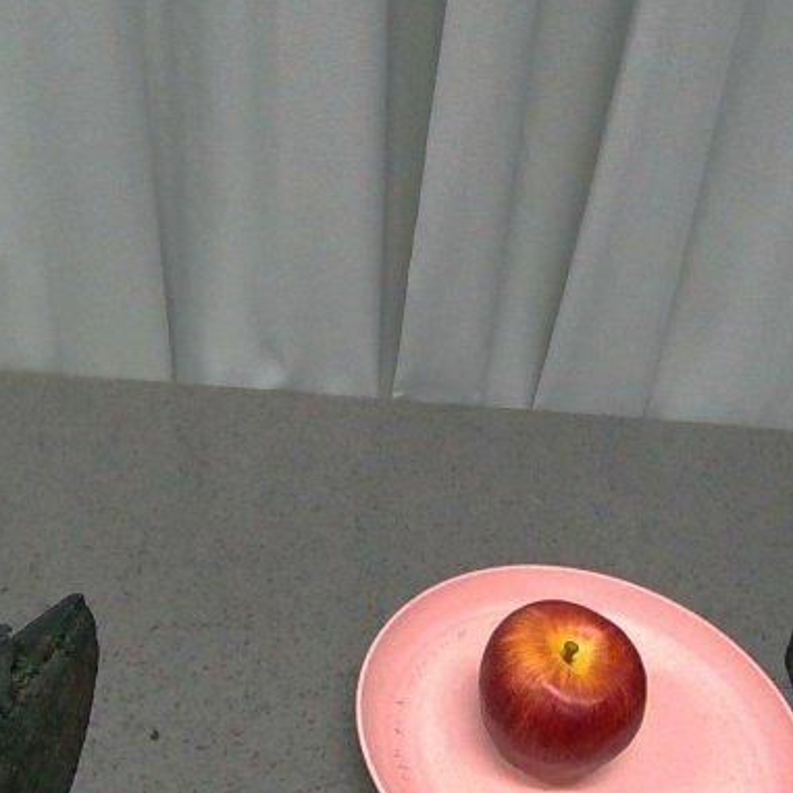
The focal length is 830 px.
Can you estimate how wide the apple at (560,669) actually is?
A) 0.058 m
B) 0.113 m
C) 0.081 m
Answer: C
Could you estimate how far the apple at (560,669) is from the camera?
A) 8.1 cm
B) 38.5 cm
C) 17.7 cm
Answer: B
